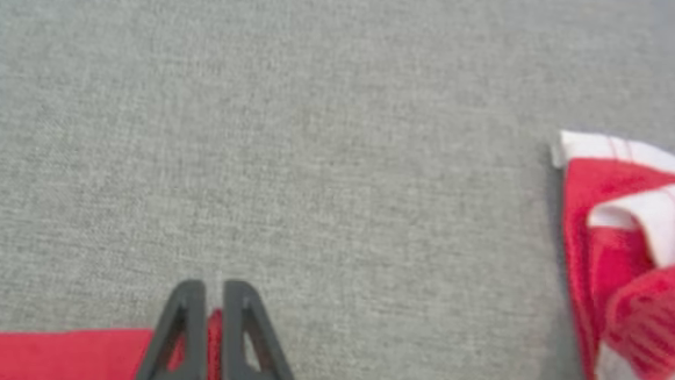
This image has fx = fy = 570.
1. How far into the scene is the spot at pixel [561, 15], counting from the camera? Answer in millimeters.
225
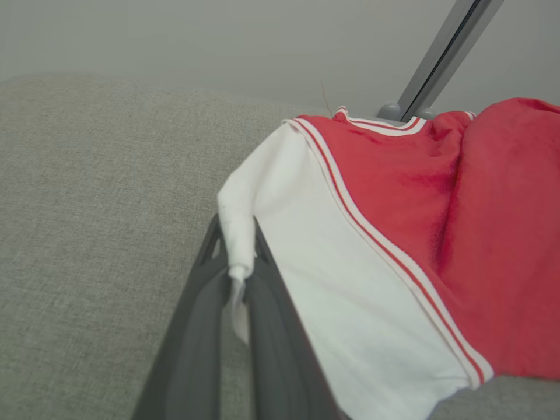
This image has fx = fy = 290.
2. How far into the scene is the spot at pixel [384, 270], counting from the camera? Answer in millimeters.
166
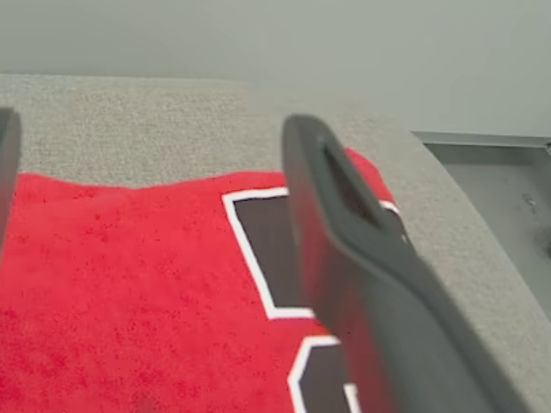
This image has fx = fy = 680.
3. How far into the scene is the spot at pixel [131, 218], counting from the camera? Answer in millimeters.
196
